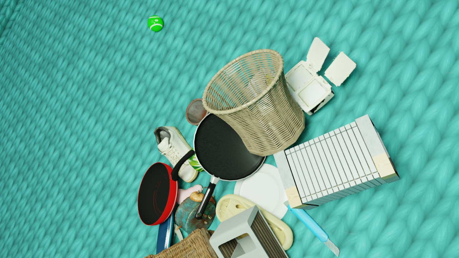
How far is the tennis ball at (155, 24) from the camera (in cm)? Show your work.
Opposite edges: (147, 23), (163, 23)
Actual size ≈ 6.9 cm
Size in pixels = 163 - 147 = 16 px
Focal length ≈ 330 px
Distance = focal length · actual size / size in pixels = 330 · 6.9 / 16 = 142.3 cm
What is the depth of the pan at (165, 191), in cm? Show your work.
Opposite edges: (187, 151), (160, 223)
Actual size ≈ 25.1 cm
Size in pixels = √((187 - 160)² + (223 - 151)²) = 77 px
Distance = focal length · actual size / size in pixels = 330 · 25.1 / 77 = 107.6 cm
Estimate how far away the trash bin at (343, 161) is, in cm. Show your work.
Opposite edges: (284, 190), (385, 147)
Actual size ≈ 27.7 cm
Size in pixels = √((385 - 284)² + (190 - 147)²) = 110 px
Distance = focal length · actual size / size in pixels = 330 · 27.7 / 110 = 83.1 cm
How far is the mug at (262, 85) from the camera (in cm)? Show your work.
Opposite edges: (274, 70), (247, 102)
Actual size ≈ 12.9 cm
Size in pixels = √((274 - 247)² + (102 - 70)²) = 42 px
Distance = focal length · actual size / size in pixels = 330 · 12.9 / 42 = 101.4 cm
